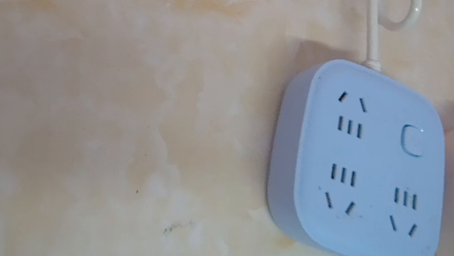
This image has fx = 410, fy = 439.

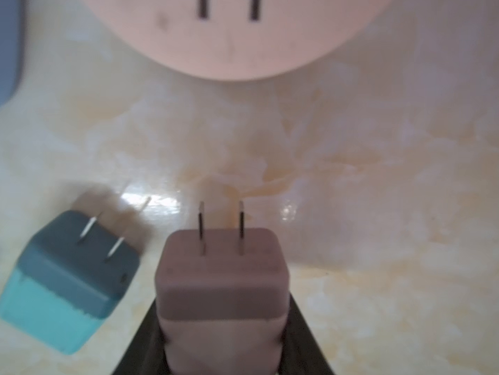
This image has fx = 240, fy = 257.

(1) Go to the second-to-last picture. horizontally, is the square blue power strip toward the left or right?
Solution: Right.
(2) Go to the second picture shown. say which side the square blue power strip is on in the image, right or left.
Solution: Left.
